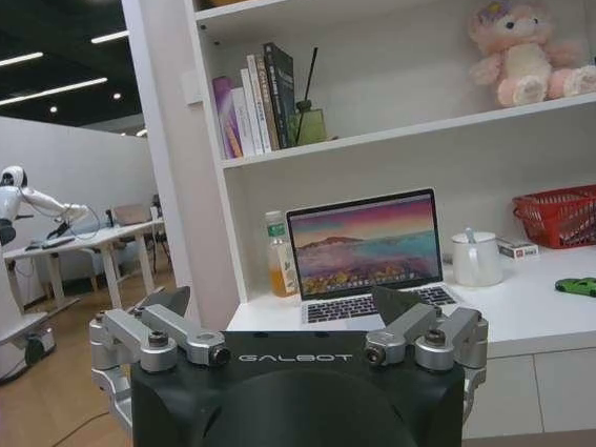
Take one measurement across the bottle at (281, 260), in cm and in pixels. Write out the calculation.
Real span ≈ 20.0 cm
Opposite edges: (277, 212), (284, 296)
Span in pixels = √((284 - 277)² + (296 - 212)²) = 84 px
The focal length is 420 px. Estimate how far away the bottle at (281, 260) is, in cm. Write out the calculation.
Depth = focal length × real span / span in pixels = 420 × 20.0 / 84 = 100.0 cm
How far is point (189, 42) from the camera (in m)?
1.199
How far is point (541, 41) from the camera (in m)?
0.977
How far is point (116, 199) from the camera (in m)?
6.427
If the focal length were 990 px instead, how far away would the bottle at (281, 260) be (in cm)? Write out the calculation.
Depth = focal length × real span / span in pixels = 990 × 20.0 / 84 = 235.7 cm
